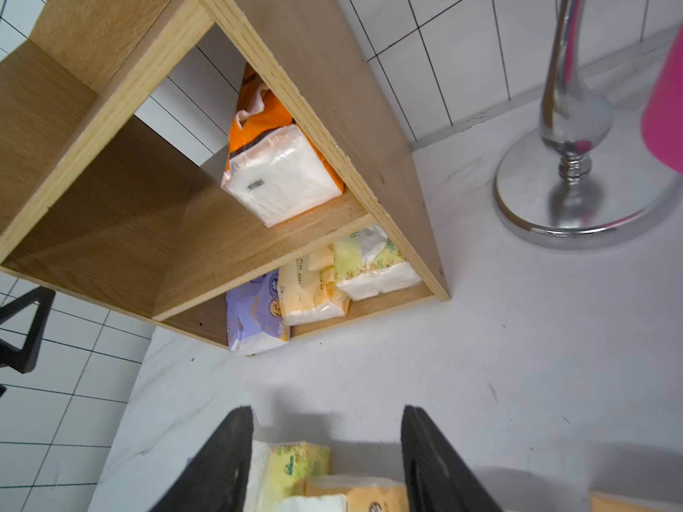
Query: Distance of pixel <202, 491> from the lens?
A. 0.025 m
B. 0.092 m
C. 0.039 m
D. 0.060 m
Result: D
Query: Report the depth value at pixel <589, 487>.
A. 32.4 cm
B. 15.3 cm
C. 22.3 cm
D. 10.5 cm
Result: C
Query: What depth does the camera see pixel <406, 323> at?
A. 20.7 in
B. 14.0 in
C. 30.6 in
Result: B
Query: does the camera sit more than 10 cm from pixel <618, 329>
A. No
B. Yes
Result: B
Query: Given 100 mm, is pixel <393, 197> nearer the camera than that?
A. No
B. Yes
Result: A
